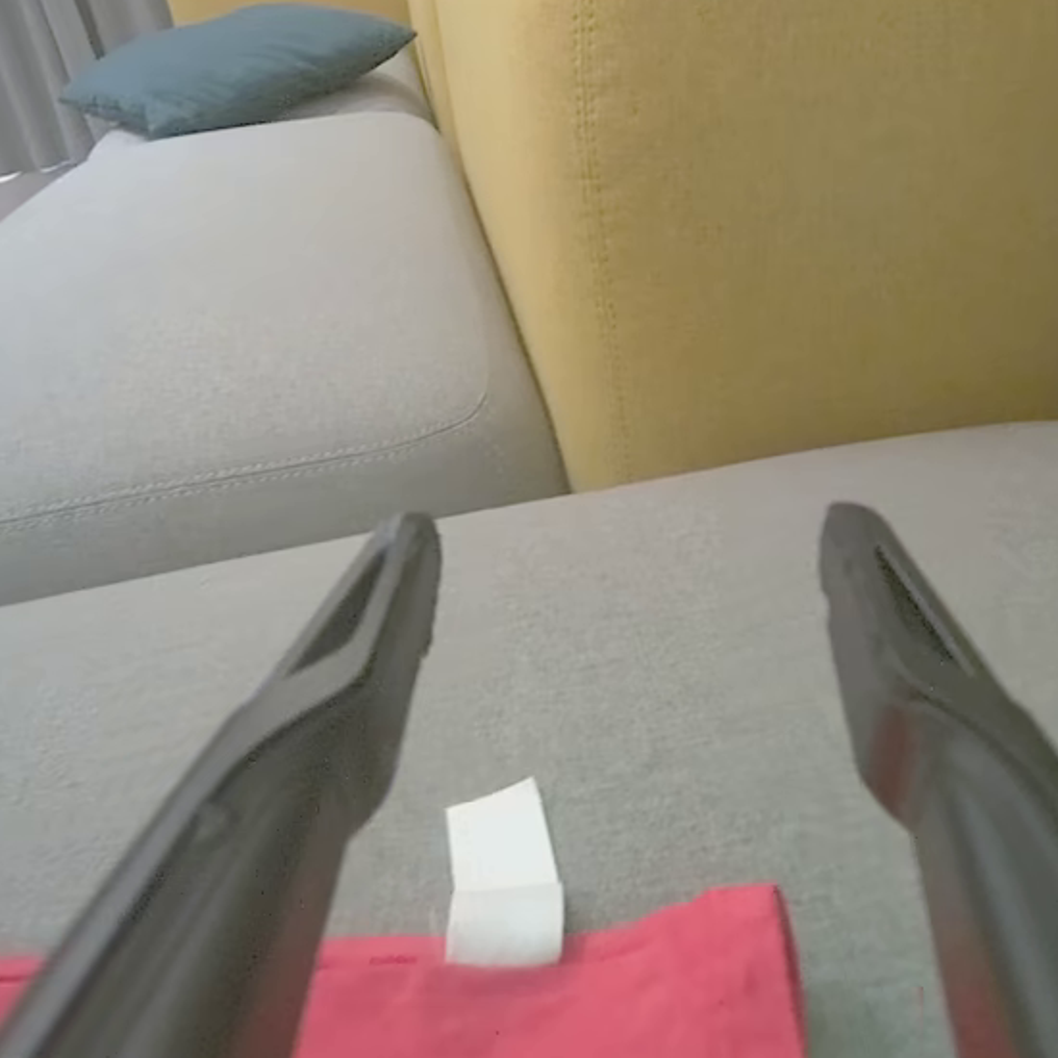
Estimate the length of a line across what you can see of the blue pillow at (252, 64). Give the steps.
True span ~ 52.9 cm
Edge pixels: (86, 112), (395, 23)
Span in the image = sqrt((395 - 86)**2 + (112 - 23)**2) = 322 px
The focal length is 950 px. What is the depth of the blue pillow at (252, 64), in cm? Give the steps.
Distance from the camera = focal length * true span / span in the image = 950 * 52.9 / 322 = 156.1 cm
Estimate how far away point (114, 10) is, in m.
3.188
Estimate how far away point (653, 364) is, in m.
0.506
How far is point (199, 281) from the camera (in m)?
0.738
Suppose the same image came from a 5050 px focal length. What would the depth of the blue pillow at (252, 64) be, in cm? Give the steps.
Distance from the camera = focal length * true span / span in the image = 5050 * 52.9 / 322 = 829.6 cm
